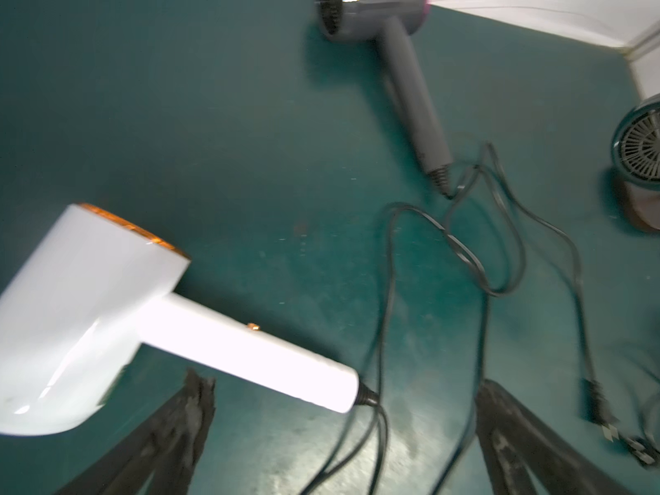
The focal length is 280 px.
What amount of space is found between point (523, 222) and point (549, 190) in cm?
7.9

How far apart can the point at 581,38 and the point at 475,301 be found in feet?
1.852

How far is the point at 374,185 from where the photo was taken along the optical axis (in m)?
0.303

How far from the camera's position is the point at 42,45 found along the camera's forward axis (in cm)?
24.0

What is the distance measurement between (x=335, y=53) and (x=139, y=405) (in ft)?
1.219

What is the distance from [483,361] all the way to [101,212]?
0.358 m

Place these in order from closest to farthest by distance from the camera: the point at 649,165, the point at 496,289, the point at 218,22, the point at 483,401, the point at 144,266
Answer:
the point at 483,401
the point at 144,266
the point at 649,165
the point at 218,22
the point at 496,289

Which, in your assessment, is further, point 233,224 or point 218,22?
point 218,22

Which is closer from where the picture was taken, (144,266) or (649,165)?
(144,266)

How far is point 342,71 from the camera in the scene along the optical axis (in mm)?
319

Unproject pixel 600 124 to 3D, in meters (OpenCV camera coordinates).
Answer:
(0.468, -0.199, 0.451)

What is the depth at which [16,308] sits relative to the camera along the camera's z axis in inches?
5.78

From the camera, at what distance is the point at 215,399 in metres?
0.229

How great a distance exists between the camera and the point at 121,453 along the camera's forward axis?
0.230ft

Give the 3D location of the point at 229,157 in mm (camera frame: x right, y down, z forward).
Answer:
(-94, -80, 266)

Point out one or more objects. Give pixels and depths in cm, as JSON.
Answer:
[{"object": "white hair dryer", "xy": [79, 325], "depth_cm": 15.6}]

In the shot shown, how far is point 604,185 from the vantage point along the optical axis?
0.422 meters

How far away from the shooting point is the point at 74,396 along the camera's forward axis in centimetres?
15.7
